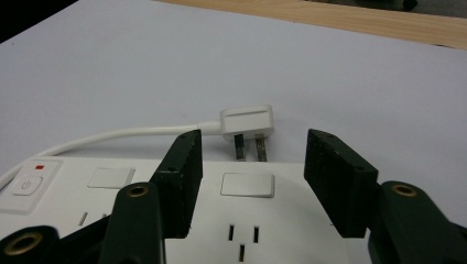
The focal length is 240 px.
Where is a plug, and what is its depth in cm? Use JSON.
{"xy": [247, 122], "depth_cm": 15.5}
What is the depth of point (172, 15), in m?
0.34
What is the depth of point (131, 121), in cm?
21.9
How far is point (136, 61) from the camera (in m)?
0.28
